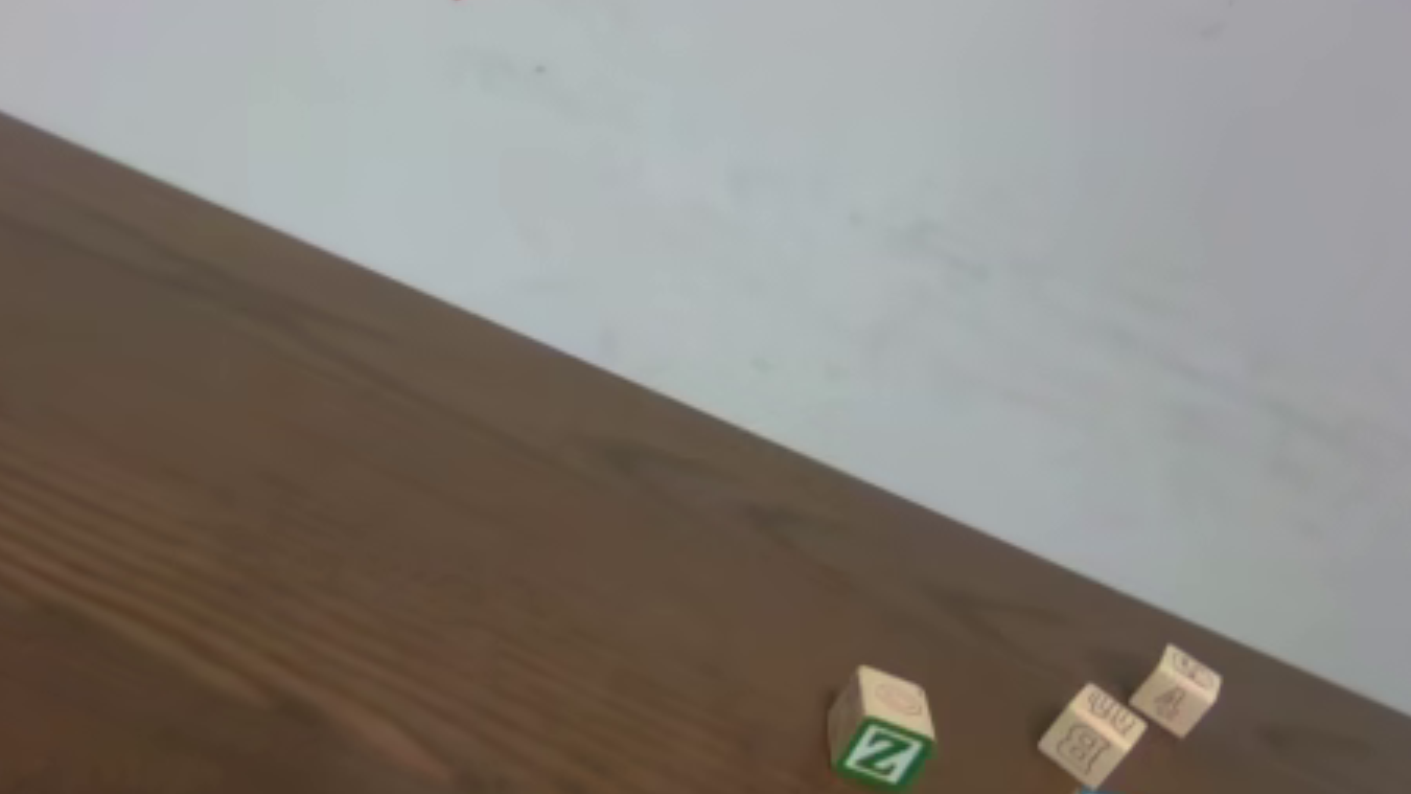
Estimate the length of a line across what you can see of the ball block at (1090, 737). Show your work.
True size ~ 3.7 cm
Edge pixels: (1066, 770), (1117, 702)
Size in the image = sqrt((1117 - 1066)**2 + (770 - 702)**2) = 85 px
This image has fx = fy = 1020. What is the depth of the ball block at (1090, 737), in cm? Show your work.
Depth = focal length * true size / size in the image = 1020 * 3.7 / 85 = 44.4 cm
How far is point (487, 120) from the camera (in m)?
0.554
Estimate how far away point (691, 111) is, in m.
0.534
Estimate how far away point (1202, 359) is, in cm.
55.0
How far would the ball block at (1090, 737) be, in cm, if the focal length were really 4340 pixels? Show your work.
Depth = focal length * true size / size in the image = 4340 * 3.7 / 85 = 188.9 cm
